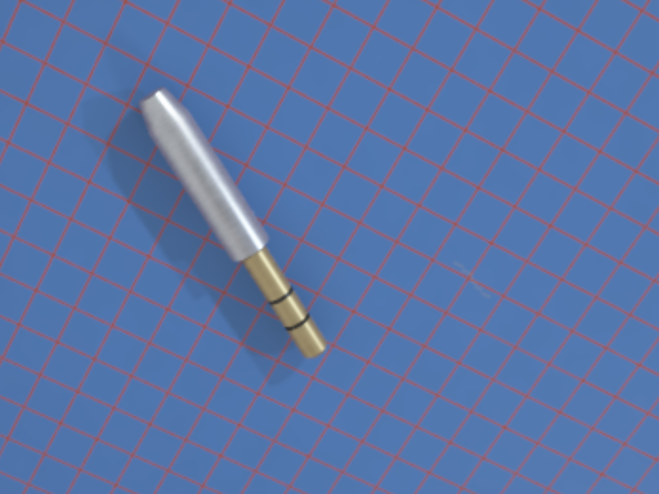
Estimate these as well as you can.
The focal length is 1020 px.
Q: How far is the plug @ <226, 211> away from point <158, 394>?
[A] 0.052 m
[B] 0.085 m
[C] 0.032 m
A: [A] 0.052 m
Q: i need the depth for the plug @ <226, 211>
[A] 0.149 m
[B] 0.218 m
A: [B] 0.218 m
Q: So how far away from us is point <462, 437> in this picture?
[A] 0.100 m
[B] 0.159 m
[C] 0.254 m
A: [C] 0.254 m
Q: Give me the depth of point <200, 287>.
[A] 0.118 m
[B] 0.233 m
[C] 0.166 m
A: [B] 0.233 m
